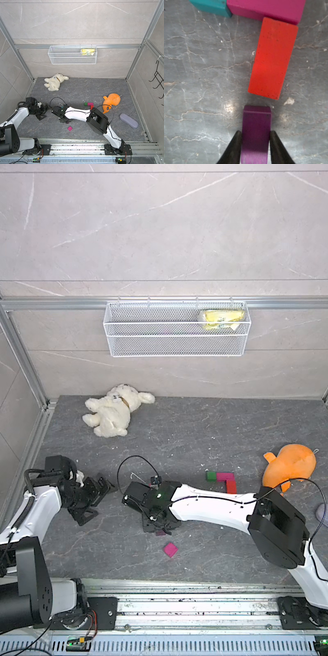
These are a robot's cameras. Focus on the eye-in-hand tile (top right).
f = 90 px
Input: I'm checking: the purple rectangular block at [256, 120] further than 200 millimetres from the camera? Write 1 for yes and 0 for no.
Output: 0
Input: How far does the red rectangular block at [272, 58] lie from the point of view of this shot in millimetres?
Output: 76 millimetres
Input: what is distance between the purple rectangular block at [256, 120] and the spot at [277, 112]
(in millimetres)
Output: 29 millimetres
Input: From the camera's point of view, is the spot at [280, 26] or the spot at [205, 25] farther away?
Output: the spot at [205, 25]
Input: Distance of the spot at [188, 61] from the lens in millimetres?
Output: 104 millimetres
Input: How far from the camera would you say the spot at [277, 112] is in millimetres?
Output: 99 millimetres
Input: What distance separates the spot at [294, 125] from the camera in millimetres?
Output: 99 millimetres
